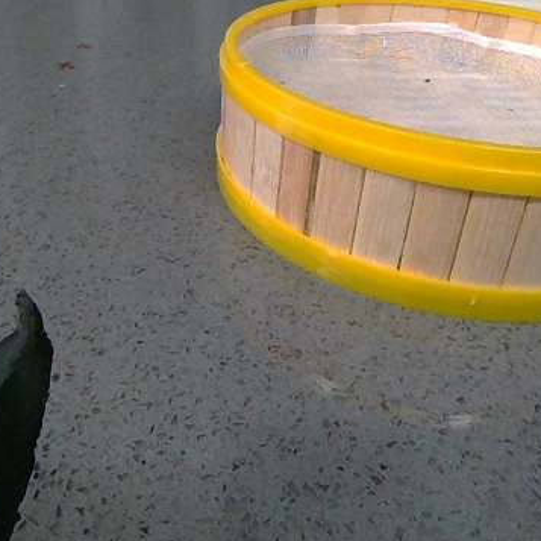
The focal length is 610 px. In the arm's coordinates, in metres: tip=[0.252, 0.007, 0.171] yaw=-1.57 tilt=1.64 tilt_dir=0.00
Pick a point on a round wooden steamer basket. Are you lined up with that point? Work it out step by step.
Round wooden steamer basket: pixel (431, 222)
Where the gripper would land, going straight down: below the picture
Gap right in the picture ≈ 0.056 m
Gap up in the picture ≈ 0.100 m
Picture right, in the arm's axes = (cos(yaw), sin(yaw)) = (cos(-1.57), sin(-1.57)) = (0.001, -1.000)
Picture up, in the arm's axes = (-sin(yaw), cos(yaw)) = (1.000, 0.001)
Move = gap right × picture right + gap up × picture up = 0.056 × (0.001, -1.000) + 0.100 × (1.000, 0.001) = (0.100, -0.056) m
New position = tip + move = (0.252, 0.007) + (0.100, -0.056) = (0.352, -0.049) m
Distance to move = √(0.100² + (-0.056)²) = 0.115 m
Lined up (within 0.02 m)? 0.115 ≥ 0.02, so no
